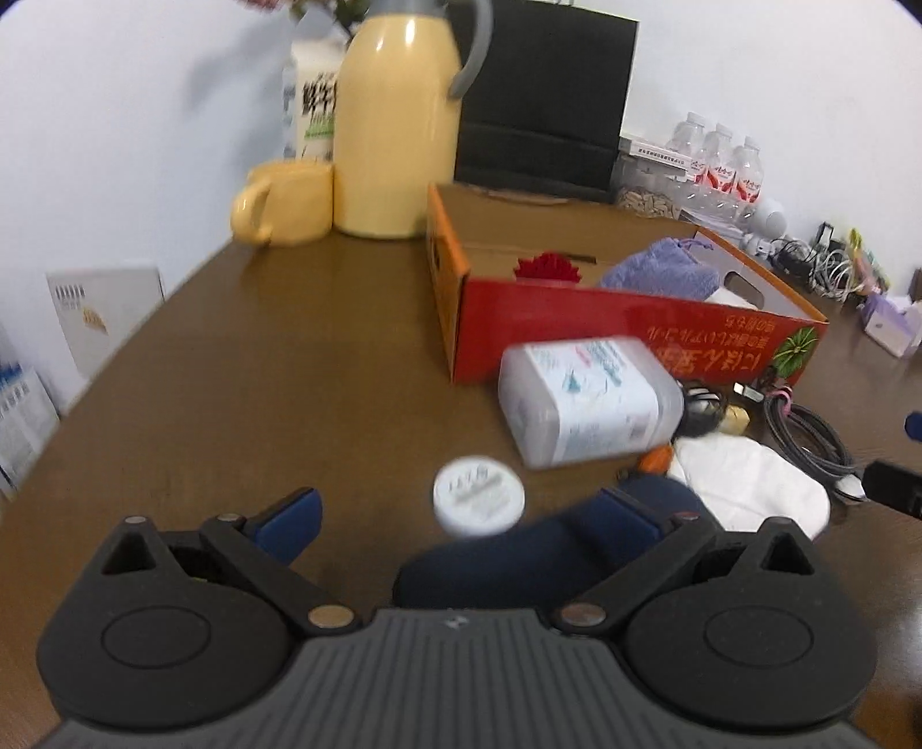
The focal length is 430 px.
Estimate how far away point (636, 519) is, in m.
0.107
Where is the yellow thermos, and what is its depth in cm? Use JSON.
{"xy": [397, 127], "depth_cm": 37.3}
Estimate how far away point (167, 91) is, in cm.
50.1
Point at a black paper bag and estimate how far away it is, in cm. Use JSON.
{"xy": [547, 97], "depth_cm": 46.9}
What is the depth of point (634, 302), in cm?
23.0
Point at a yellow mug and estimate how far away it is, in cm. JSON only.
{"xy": [284, 201], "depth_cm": 38.8}
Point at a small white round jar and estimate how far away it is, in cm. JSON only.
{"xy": [477, 496], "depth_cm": 18.4}
